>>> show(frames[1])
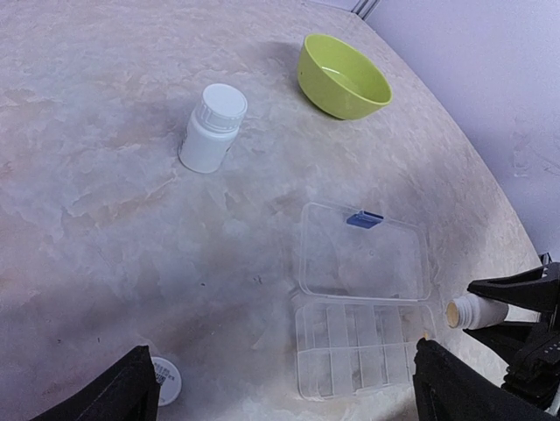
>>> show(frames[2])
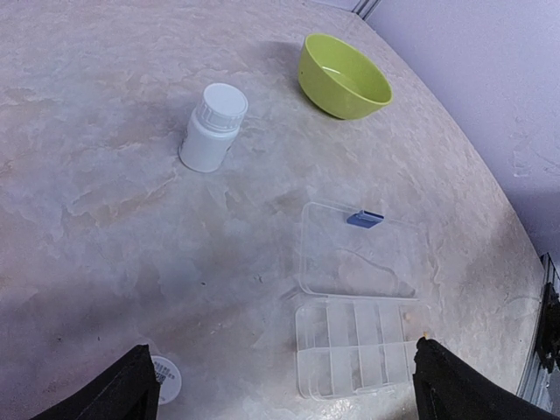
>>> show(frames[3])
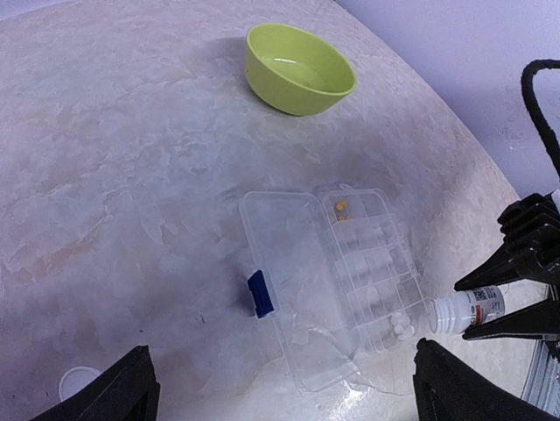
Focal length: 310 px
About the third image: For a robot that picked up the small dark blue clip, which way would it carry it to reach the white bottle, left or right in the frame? Right.
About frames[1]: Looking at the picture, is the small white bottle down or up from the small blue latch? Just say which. Up.
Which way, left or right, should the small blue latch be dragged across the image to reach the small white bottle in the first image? Left.
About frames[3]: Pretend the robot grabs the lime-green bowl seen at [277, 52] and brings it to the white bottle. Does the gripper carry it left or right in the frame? Right.
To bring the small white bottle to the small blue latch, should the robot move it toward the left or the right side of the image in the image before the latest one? Right.
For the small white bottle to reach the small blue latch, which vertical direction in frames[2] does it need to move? Down.
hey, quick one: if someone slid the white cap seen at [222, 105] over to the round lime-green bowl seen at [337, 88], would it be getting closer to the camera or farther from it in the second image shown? Farther.
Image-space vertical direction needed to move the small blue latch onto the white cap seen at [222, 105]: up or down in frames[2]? Up.
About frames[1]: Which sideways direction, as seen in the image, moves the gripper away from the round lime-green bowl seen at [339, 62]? Left.
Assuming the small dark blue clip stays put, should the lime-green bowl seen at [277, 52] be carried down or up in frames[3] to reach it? Down.
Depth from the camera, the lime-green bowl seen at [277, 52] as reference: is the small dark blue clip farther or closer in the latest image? Closer.
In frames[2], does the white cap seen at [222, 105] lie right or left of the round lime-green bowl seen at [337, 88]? Left.
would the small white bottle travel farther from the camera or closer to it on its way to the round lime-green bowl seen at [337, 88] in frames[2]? Farther.
